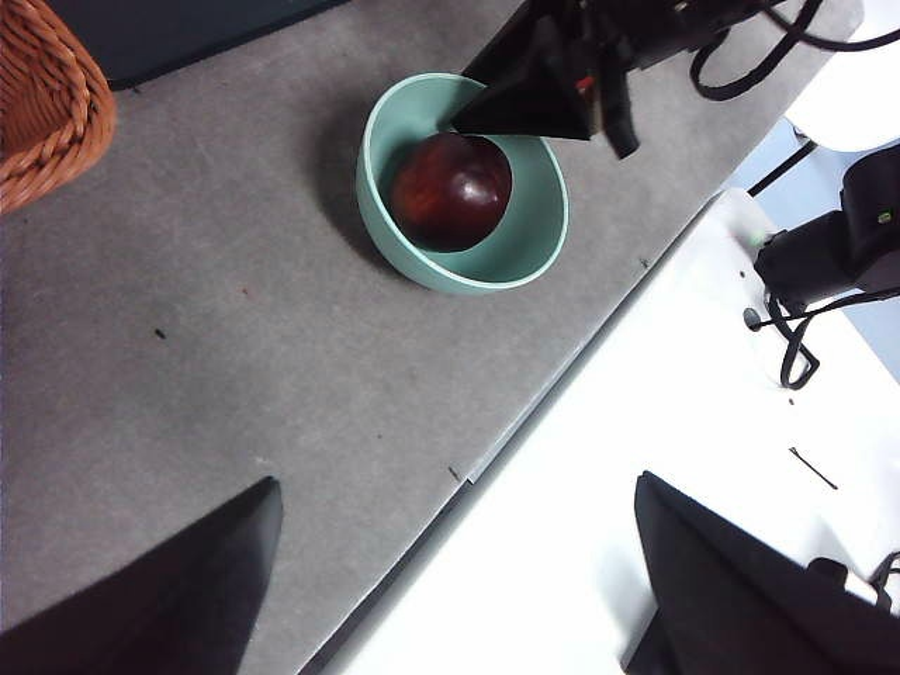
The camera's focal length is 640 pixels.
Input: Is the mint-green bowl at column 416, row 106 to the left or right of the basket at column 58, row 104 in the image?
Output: right
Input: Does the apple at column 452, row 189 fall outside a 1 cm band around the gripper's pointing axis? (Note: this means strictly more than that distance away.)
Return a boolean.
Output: True
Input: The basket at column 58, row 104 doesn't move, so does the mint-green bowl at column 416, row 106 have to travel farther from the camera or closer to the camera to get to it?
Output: closer
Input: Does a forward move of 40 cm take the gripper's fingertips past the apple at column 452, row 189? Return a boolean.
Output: True
